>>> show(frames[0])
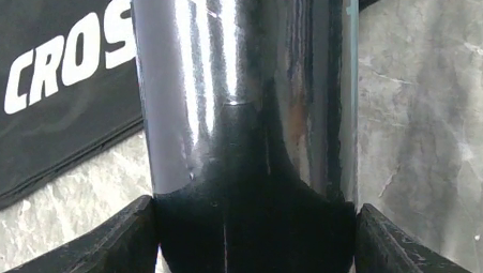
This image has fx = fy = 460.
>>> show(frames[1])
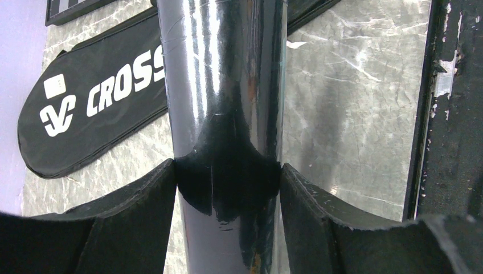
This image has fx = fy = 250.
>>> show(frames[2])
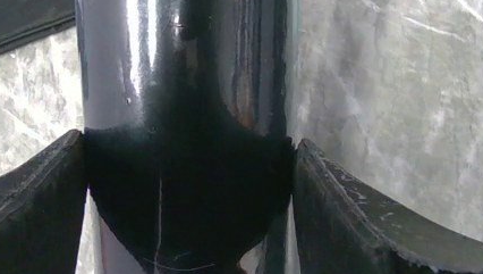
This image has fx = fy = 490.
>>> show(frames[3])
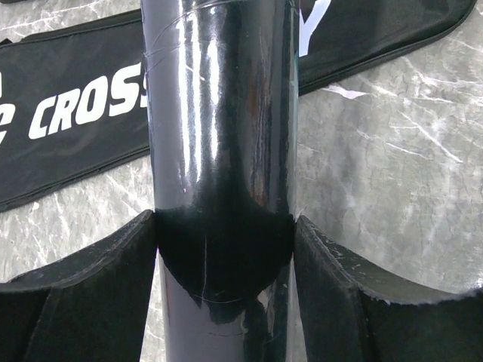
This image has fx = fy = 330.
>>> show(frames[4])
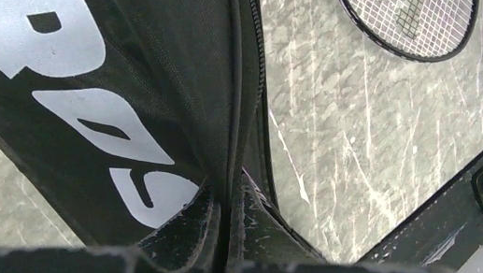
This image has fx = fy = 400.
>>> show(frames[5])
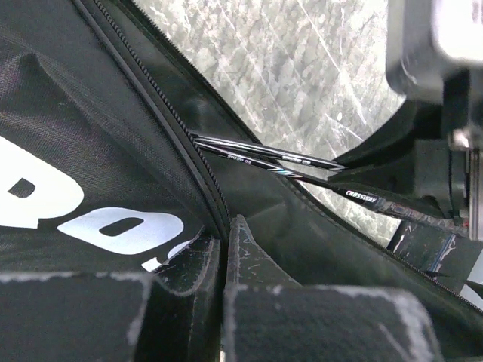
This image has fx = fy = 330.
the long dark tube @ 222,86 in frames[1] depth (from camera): 11 centimeters.
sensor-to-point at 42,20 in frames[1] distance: 54 centimeters.
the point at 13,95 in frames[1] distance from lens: 52 centimeters.
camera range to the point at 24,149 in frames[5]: 21 centimeters.
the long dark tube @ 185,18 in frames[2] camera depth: 11 centimeters.
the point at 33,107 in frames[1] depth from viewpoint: 51 centimeters.
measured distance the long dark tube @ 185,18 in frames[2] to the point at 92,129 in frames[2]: 4 centimeters.
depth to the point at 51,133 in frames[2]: 30 centimeters.
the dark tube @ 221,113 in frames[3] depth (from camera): 12 centimeters.
